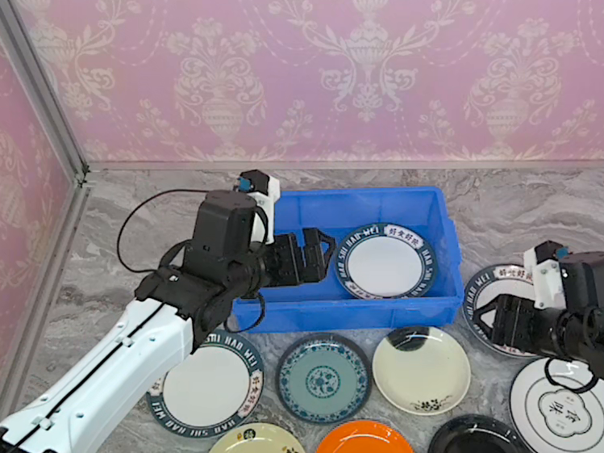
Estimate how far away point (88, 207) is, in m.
1.19
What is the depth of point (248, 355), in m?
0.96
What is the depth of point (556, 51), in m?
1.06
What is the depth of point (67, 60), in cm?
108.4
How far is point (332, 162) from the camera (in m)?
1.28
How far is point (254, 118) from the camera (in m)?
1.18
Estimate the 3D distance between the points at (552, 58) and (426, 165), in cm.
32.0
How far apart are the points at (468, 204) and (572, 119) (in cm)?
27.2
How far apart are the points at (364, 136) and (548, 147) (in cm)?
38.8
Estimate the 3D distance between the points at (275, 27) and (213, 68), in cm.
14.7
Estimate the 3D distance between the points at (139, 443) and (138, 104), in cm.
62.5
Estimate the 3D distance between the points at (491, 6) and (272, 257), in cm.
58.7
